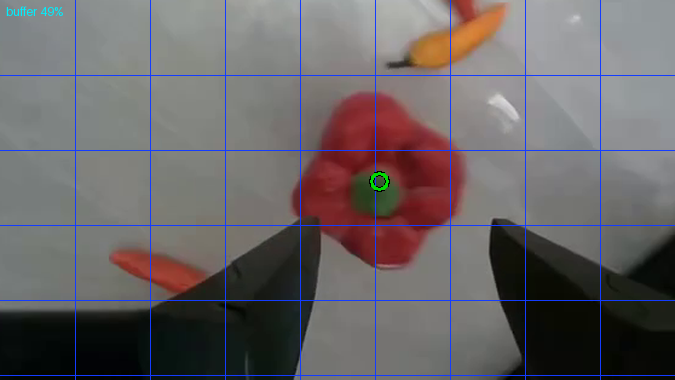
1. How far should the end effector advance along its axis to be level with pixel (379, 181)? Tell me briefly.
Approx. 4.4 cm.
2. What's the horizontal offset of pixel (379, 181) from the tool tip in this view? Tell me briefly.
0.8 cm to the left, approximately.
